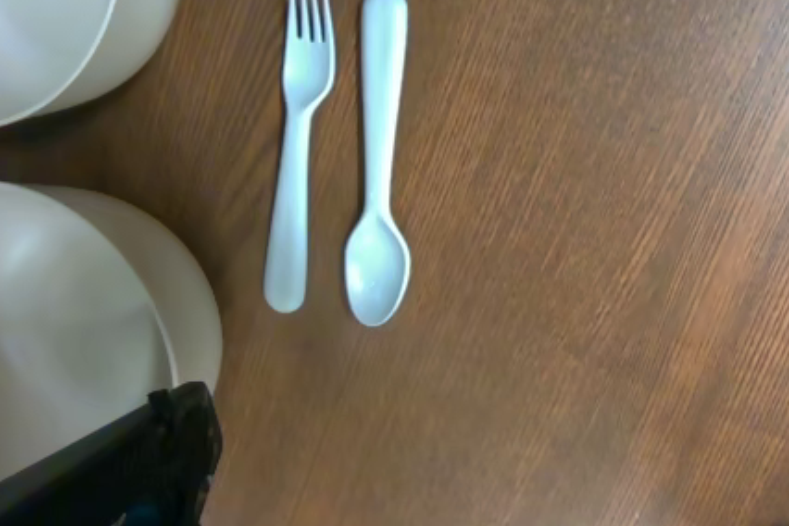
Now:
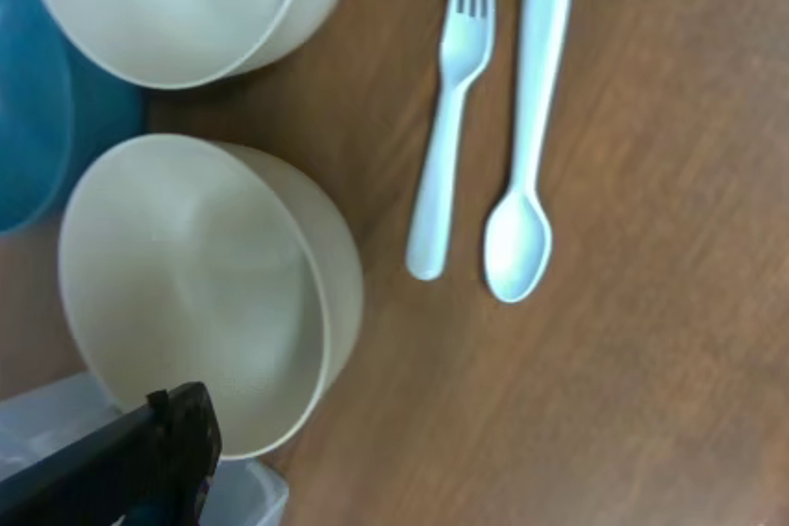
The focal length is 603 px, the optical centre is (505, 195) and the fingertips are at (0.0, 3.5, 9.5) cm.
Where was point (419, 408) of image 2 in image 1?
[293, 446]
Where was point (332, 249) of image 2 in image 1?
[177, 290]
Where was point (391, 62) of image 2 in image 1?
[233, 88]
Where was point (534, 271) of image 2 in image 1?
[396, 292]
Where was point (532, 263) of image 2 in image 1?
[394, 285]
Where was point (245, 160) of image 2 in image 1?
[70, 204]
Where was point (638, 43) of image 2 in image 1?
[476, 60]
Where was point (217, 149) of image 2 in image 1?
[36, 193]
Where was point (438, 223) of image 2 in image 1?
[294, 253]
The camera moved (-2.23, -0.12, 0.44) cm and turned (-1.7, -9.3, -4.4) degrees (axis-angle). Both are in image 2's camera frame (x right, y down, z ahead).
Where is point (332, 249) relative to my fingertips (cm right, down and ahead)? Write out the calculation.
Match in image 1: (177, 290)
Lens distortion: small
Without the rotation = (177, 290) rotated by (1.7, 9.3, 4.4) degrees = (290, 246)
Shift in x = 290 − 332 = -42 px
Pixels from centre = 290 − 505 = -215 px
Depth = (focal length × move right − pixels from centre × move ahead) / shift = (603 × (-2.23) − (-215) × 0.44) / (-42) = (-1344.69 − (-94.6)) / (-42) = -1250.09 / (-42) = 29.8 cm
Right of the camera = (x − centre x) × depth / focal length = (332 − 505) × 29.8 / 603 = -8.5 cm
Down from the camera = (y − centre y) × depth / focal length = (249 − 195) × 29.8 / 603 = 2.7 cm
Offset = (right, down, depth) − fingertips = (-8.5, 2.7, 29.8) − (0.0, 3.5, 9.5) = (-8.5, -0.8, 20.3) cm
Would the fingertips close on that exact spot? no
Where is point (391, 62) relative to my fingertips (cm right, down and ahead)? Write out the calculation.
Match in image 1: (233, 88)
Lens distortion: small
Without the rotation = (233, 88) rotated by (1.7, 9.3, 4.4) degrees = (351, 60)
Shift in x = 351 − 391 = -40 px
Pixels from centre = 351 − 505 = -154 px
Depth = (focal length × move right − pixels from centre × move ahead) / shift = (603 × (-2.23) − (-154) × 0.44) / (-40) = (-1344.69 − (-67.76)) / (-40) = -1276.93 / (-40) = 31.9 cm
Right of the camera = (x − centre x) × depth / focal length = (391 − 505) × 31.9 / 603 = -6.0 cm
Down from the camera = (y − centre y) × depth / focal length = (62 − 195) × 31.9 / 603 = -7.0 cm
Offset = (right, down, depth) − fingertips = (-6.0, -7.0, 31.9) − (0.0, 3.5, 9.5) = (-6.0, -10.5, 22.4) cm
Would the fingertips close on that exact spot? no
